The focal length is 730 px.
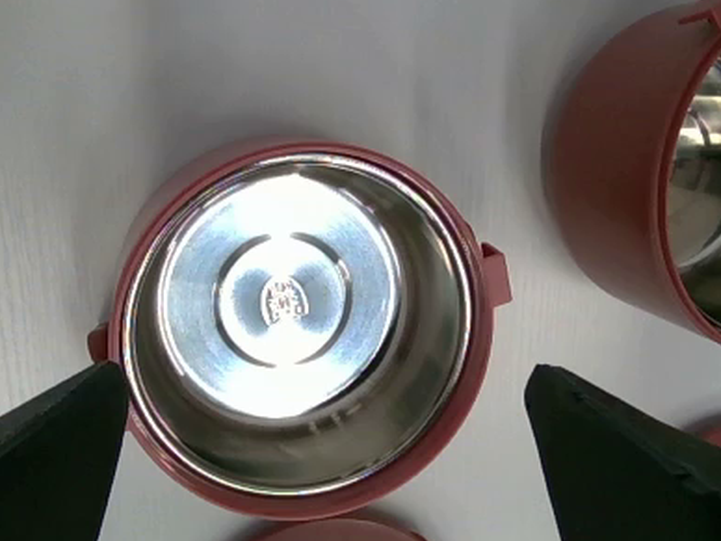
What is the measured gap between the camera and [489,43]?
32.7 centimetres

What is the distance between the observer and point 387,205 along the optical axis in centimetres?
30.1

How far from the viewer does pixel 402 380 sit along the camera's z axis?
0.322m

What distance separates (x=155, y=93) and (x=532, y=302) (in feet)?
0.662

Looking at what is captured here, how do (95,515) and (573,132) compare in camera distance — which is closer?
(95,515)

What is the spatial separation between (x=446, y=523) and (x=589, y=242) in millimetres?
165

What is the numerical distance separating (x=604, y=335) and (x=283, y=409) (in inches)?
6.76

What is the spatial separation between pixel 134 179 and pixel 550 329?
8.40 inches

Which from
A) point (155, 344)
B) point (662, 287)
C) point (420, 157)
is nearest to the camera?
point (662, 287)

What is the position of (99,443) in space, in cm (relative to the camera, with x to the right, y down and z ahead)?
(-4.8, 3.2, 13.0)

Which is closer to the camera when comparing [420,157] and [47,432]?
[47,432]

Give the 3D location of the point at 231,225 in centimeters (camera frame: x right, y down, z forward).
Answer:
(-5.5, -1.9, 30.8)

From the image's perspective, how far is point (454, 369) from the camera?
0.296m

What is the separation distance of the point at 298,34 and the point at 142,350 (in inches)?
5.66

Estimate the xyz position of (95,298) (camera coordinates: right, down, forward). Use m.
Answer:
(-0.111, 0.012, 0.301)

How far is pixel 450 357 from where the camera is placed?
29.9 centimetres

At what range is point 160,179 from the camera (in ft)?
0.979

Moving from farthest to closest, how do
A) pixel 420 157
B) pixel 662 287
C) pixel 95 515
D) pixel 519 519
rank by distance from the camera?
pixel 519 519
pixel 420 157
pixel 662 287
pixel 95 515

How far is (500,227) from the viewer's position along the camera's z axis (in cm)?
34.8

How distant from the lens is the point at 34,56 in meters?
0.275

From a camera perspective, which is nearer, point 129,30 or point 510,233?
point 129,30

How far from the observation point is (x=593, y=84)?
0.312 meters

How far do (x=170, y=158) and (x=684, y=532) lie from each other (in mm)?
254
